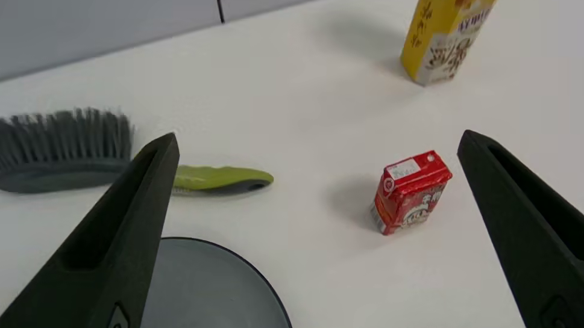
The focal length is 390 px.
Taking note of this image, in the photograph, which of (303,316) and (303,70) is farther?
(303,70)

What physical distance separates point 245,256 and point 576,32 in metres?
0.526

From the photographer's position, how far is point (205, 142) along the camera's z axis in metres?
0.436

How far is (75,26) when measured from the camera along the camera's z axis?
1.521ft

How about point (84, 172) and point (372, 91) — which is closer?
point (84, 172)

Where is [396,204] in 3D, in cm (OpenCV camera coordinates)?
(8.8, 3.5, 32.8)

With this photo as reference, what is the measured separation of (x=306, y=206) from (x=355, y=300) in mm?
102

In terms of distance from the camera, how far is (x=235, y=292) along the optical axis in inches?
13.47

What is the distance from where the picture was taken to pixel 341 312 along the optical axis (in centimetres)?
34.5

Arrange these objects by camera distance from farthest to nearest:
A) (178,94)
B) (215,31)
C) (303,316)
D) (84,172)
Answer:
(215,31) → (178,94) → (84,172) → (303,316)

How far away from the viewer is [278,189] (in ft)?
1.334

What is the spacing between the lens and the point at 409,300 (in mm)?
349

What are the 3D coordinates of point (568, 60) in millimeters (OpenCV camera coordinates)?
(355, -134, 494)

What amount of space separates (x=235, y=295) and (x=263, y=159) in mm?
147

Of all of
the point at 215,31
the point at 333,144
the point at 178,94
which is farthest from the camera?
the point at 215,31

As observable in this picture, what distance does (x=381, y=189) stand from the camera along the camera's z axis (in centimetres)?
34.4

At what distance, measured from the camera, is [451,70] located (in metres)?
0.459

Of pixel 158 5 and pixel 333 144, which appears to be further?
pixel 158 5

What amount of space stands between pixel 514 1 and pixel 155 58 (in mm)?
507

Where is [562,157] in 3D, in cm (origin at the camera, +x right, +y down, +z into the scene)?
(29.7, -0.7, 42.2)

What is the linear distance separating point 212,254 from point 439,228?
22.0 centimetres

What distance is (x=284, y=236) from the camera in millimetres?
381

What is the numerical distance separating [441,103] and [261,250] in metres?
0.273
